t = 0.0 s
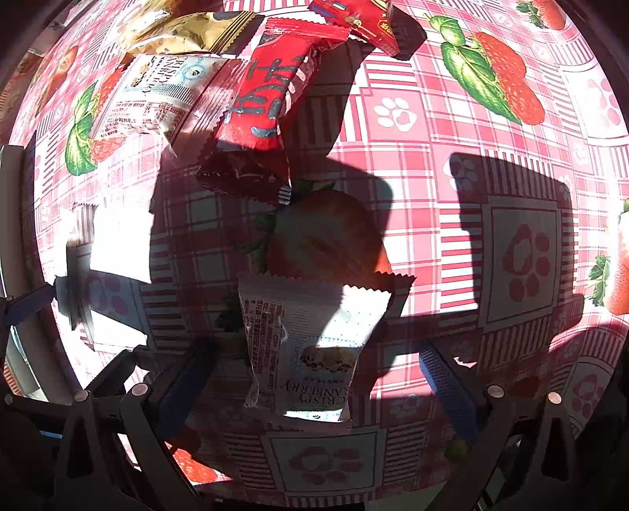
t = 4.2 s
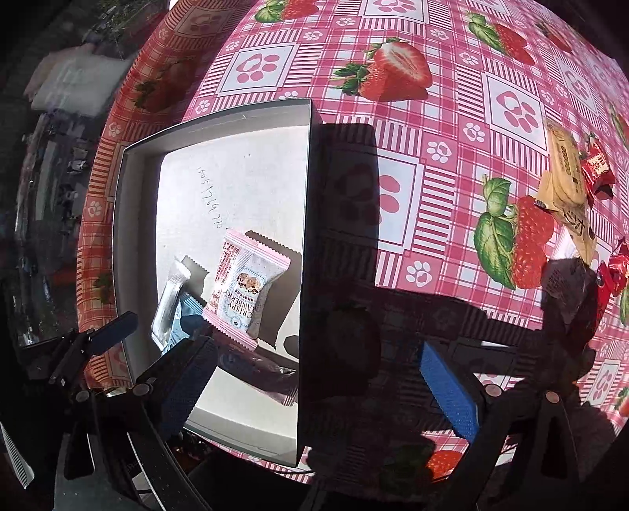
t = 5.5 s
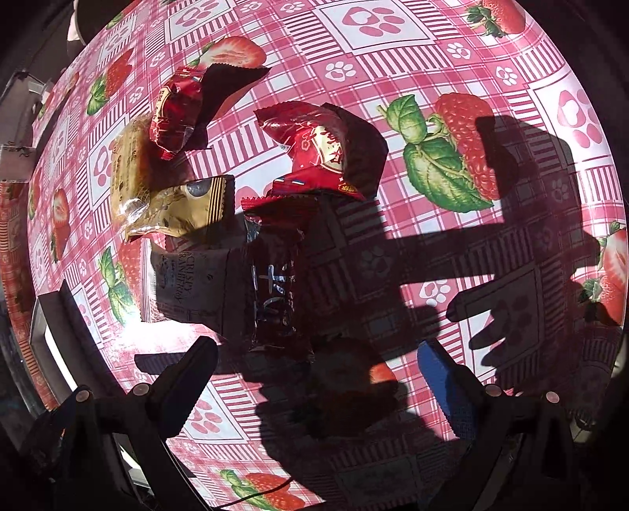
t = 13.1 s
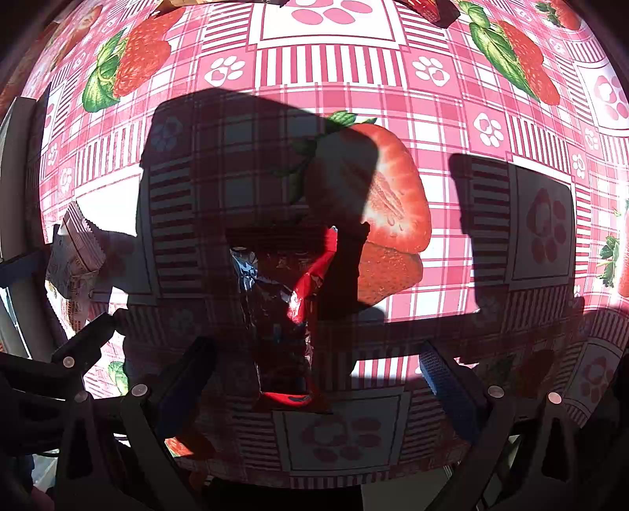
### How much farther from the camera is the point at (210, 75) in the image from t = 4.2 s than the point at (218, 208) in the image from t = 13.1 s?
3.1 inches

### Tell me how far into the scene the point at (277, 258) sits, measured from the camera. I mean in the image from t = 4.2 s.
Approximately 6.7 inches

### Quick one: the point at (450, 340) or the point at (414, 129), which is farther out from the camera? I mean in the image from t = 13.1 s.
The point at (450, 340)

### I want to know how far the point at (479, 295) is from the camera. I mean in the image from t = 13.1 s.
Approximately 4.3 inches

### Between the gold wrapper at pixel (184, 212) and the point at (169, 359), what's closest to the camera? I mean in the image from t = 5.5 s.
The gold wrapper at pixel (184, 212)

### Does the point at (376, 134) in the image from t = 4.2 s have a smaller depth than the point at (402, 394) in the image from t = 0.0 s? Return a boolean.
False

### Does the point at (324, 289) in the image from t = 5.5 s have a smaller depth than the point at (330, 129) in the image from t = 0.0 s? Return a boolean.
False

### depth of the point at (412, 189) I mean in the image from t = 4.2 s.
Approximately 6.3 inches

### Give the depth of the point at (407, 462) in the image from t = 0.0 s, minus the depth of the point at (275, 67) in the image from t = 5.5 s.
0.9 inches

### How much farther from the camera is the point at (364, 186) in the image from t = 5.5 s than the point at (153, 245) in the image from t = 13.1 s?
1.6 inches

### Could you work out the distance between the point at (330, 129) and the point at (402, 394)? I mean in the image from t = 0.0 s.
Approximately 6.2 inches

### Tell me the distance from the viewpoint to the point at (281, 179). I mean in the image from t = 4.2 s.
Approximately 6.4 inches

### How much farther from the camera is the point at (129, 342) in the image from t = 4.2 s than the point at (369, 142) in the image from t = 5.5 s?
1.8 inches

